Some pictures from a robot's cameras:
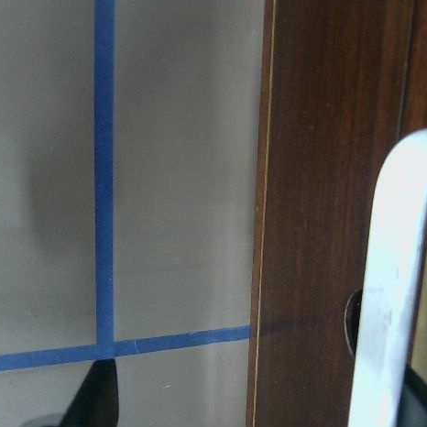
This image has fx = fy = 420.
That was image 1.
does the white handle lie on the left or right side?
right

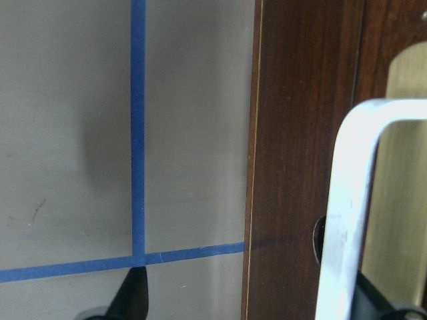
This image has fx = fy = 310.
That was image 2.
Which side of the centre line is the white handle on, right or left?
right

